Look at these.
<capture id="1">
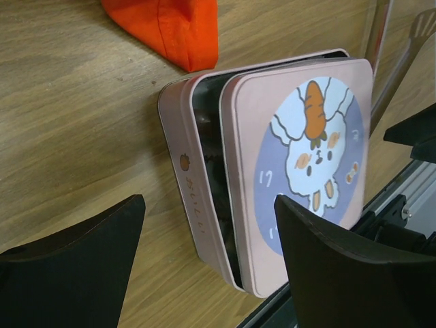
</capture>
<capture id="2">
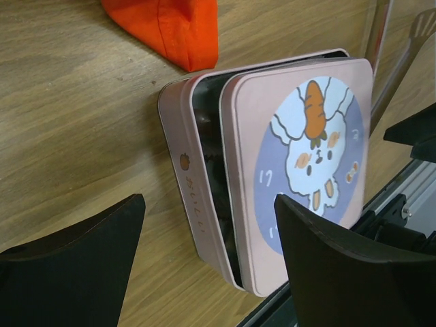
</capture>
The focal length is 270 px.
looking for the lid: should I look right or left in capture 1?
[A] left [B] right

B

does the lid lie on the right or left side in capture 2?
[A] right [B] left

A

